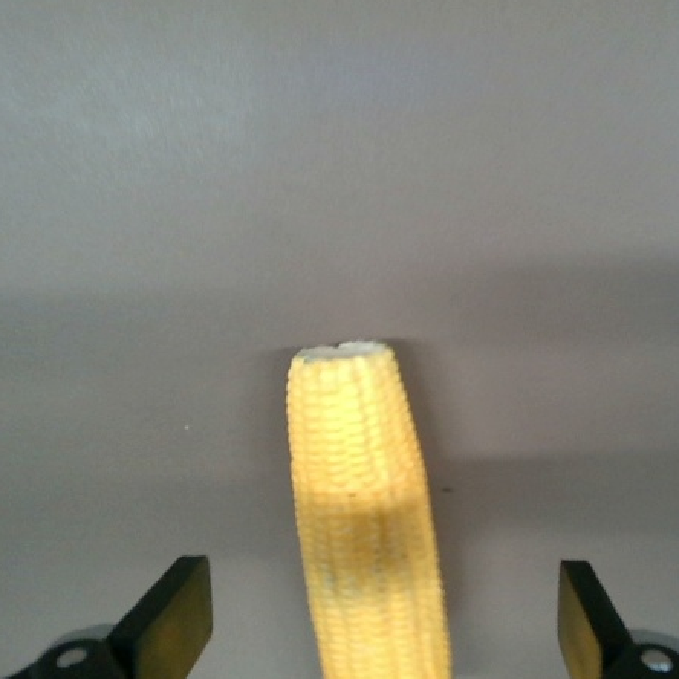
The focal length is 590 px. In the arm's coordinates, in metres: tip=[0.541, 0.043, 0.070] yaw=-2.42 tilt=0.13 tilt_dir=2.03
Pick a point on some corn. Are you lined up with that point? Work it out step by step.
Corn: at (363, 525)
Where the gripper would land: (399, 511)
Gap right in the picture: about -0.012 m
Gap up in the picture: about -0.003 m
Picture right, in the arm's axes = (cos(yaw), sin(yaw)) = (cos(-2.42), sin(-2.42)) = (-0.751, -0.661)
Picture up, in the arm's axes = (-sin(yaw), cos(yaw)) = (0.661, -0.751)
Move = gap right * picture right + gap up * picture up = -0.012 * (-0.751, -0.661) + (-0.003) * (0.661, -0.751) = (0.007, 0.010) m
New position = tip + move = (0.541, 0.043) + (0.007, 0.010) = (0.548, 0.053) m
Distance to move = sqrt(0.007^2 + 0.010^2) = 0.012 m
Lined up (within 0.02 m)? 0.012 < 0.02, so yes
